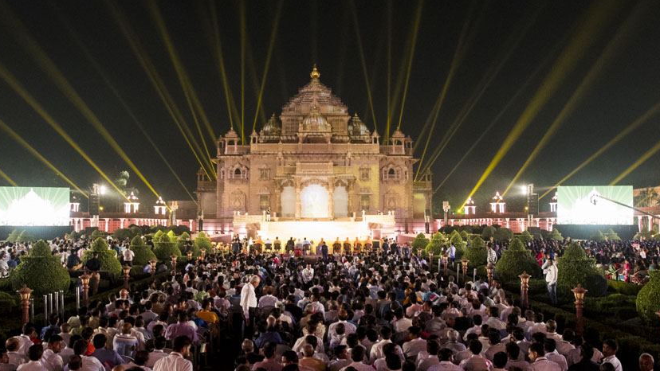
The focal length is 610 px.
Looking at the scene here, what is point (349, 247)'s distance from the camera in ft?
118

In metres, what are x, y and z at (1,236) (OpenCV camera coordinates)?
(-29.31, 4.60, 53.56)

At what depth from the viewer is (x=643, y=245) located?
4168cm

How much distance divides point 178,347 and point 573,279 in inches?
583

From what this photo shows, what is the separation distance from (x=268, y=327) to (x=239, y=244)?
2469 centimetres

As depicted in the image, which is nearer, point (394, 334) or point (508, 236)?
point (394, 334)

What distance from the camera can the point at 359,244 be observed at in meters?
38.1

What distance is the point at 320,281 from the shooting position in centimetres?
1790

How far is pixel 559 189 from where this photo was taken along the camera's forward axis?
6145 centimetres

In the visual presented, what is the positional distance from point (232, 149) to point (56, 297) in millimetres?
56143

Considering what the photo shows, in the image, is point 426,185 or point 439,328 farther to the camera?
point 426,185

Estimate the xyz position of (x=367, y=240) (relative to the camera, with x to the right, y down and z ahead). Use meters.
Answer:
(2.77, 4.10, 44.80)

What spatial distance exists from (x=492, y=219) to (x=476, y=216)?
1.93 m

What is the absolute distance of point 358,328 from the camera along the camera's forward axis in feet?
31.8

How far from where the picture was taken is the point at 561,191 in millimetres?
61166

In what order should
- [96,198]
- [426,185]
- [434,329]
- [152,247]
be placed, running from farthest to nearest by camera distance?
[426,185] → [96,198] → [152,247] → [434,329]

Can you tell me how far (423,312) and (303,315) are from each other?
259cm

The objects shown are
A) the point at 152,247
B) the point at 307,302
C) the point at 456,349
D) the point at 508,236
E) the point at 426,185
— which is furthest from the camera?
the point at 426,185

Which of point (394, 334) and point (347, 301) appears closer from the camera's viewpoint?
point (394, 334)

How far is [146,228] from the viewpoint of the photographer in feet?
176

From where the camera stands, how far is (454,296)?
47.5 ft

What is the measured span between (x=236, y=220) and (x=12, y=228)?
793 inches

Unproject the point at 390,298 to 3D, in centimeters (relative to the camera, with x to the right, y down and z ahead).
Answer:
(139, 264, 1407)
